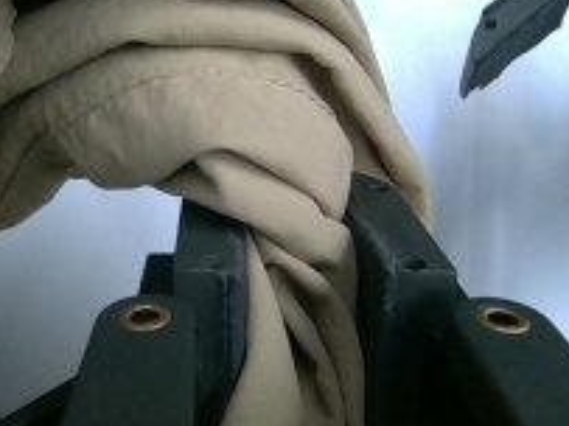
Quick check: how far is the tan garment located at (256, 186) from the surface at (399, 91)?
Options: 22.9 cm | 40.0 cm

22.9 cm

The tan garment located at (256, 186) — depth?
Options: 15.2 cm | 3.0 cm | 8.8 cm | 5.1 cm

8.8 cm

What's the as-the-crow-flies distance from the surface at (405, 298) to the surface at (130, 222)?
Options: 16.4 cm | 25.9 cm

16.4 cm

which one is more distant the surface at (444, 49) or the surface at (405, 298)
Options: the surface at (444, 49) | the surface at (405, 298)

the surface at (444, 49)

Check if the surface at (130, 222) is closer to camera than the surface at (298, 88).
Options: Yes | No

No

